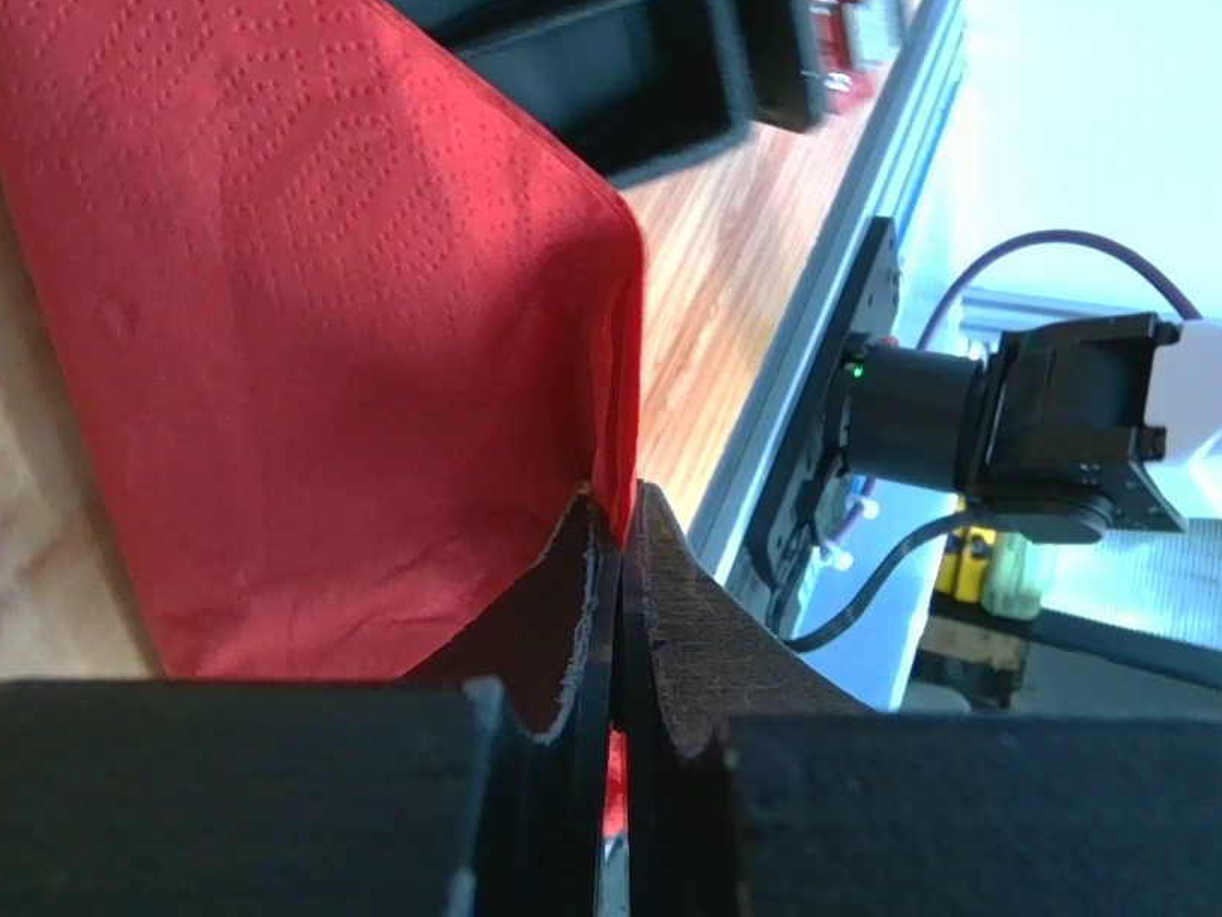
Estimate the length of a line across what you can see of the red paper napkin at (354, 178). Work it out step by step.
Real span ~ 6.2 cm
Edge pixels: (37, 288), (527, 119)
Apparent span = sqrt((527 - 37)**2 + (288 - 119)**2) = 518 px
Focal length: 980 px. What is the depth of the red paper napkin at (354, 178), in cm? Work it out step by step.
Depth = focal length * real span / apparent span = 980 * 6.2 / 518 = 11.7 cm
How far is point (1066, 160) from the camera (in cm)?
68.5
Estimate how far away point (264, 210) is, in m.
0.115
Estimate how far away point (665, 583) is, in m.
0.101
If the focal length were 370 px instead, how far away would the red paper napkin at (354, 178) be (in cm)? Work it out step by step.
Depth = focal length * real span / apparent span = 370 * 6.2 / 518 = 4.4 cm
